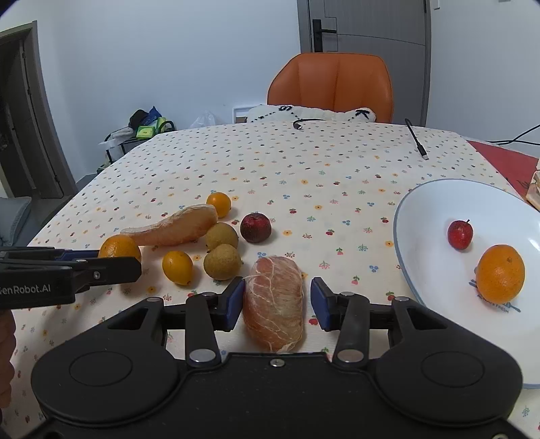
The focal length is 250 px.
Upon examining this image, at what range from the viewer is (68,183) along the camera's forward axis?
2029 millimetres

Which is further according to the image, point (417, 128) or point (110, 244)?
point (417, 128)

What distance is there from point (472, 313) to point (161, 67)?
6.749 feet

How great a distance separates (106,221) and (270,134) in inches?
12.13

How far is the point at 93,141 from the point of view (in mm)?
1887

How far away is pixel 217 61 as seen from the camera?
4.714 ft

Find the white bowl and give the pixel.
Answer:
(419, 269)

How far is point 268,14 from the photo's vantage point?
1.202 metres

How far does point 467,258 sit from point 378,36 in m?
1.654

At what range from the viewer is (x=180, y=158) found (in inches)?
15.26

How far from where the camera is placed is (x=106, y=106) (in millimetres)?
1661

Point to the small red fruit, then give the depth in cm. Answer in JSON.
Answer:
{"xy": [459, 234], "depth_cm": 16.7}

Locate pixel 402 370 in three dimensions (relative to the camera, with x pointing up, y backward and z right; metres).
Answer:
(-0.035, -0.047, 0.030)

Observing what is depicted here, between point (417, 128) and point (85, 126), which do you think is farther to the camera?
point (85, 126)

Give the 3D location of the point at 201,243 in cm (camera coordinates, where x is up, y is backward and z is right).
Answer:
(-1.8, -21.6, -6.7)

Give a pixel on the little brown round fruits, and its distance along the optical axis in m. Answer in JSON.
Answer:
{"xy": [221, 262], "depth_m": 0.173}

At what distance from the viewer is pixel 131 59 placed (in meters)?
1.412

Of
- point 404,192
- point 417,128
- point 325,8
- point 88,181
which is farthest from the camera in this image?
point 88,181

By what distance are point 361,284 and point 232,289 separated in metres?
0.098

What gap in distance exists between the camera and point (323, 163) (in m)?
0.317
